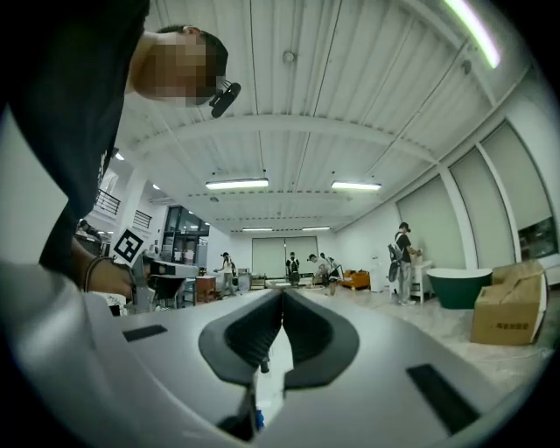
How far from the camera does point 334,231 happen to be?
6.513m

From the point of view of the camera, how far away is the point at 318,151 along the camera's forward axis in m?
1.990

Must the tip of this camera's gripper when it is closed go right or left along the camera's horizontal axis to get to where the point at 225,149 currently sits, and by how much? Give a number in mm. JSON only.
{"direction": "left", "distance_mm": 882}

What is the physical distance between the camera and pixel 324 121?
1.407 meters

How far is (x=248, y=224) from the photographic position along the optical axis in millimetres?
5367

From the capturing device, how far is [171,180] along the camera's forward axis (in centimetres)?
234.5

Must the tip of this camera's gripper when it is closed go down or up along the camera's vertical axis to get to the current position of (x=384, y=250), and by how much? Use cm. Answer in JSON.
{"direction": "down", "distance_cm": 74.9}

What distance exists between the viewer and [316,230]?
677.6 cm

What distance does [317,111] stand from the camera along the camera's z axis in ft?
4.365

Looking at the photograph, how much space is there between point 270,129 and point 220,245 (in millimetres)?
6518

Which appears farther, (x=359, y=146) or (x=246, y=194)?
(x=246, y=194)

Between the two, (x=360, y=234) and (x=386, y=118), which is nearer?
(x=386, y=118)

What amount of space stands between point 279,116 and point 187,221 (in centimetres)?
865.7

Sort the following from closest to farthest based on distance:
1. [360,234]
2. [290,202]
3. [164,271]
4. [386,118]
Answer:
[164,271] → [386,118] → [290,202] → [360,234]

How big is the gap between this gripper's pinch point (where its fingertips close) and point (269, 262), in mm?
6790

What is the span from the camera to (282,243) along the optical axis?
6.866 m

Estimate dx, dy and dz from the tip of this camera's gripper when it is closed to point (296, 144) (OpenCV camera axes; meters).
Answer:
(0.238, -1.285, 1.761)

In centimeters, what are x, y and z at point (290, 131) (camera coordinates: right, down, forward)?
(12.3, -130.0, 163.7)

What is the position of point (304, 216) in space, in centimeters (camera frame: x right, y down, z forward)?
(89.0, -27.6, 491.0)

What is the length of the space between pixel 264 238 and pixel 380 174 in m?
5.734

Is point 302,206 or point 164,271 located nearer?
point 164,271

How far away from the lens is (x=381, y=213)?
3.491 meters

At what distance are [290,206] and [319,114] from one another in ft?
9.371

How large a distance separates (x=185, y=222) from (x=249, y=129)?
849.9cm

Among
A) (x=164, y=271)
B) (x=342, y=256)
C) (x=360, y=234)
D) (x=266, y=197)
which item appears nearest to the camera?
(x=164, y=271)

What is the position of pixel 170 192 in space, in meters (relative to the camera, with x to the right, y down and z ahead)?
(-2.834, -0.814, 2.738)

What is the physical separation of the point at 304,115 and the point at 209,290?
492.7 cm
